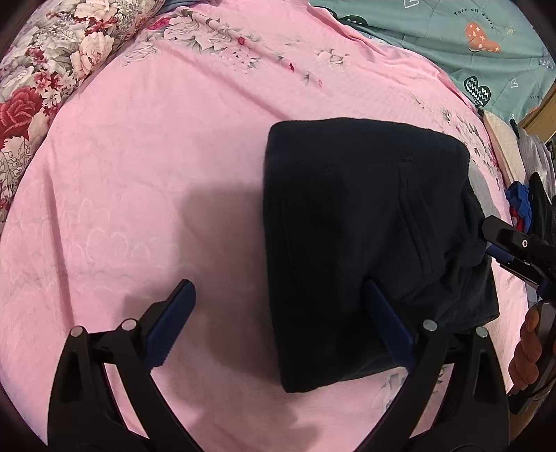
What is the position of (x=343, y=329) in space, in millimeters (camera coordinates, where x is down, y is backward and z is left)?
(55, -96, -33)

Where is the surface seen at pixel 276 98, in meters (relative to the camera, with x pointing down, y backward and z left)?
(-0.125, -0.193, 0.002)

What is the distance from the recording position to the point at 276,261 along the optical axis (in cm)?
11.1

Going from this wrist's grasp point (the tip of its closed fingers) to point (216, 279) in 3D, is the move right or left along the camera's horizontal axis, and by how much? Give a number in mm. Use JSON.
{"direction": "left", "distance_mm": 37}

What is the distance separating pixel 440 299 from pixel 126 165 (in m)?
0.247

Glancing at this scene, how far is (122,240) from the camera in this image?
11.7 centimetres

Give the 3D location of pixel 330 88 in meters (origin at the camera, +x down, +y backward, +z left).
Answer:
(-0.163, -0.220, -0.065)

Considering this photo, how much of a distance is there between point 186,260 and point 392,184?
12.8cm

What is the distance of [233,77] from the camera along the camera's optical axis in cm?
19.3

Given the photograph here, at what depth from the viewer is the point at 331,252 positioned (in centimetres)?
10.3

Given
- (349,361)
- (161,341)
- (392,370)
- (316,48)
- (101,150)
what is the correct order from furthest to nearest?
(316,48), (101,150), (392,370), (349,361), (161,341)

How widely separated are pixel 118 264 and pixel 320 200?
0.132m

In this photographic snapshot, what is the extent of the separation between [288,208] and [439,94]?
1.752 ft

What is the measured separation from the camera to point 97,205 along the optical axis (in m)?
0.119

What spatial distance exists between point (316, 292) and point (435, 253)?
0.233ft

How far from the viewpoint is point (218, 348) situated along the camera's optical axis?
10.5 centimetres

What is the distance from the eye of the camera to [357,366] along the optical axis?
87 mm

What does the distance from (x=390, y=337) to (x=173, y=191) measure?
0.508 ft

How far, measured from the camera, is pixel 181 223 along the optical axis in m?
0.131

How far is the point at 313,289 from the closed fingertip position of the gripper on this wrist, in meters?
0.034

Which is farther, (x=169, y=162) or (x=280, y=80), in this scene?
(x=280, y=80)

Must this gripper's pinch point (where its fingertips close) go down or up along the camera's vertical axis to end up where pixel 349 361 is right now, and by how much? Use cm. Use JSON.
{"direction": "down", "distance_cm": 3.8}

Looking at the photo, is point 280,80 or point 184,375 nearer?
point 184,375

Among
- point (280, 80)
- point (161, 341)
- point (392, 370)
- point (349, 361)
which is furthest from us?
point (280, 80)

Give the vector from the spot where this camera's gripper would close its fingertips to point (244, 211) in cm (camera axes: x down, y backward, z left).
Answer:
(-4.2, -1.4, 2.2)

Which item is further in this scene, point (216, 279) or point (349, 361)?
point (216, 279)

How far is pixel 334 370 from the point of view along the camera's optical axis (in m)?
0.089
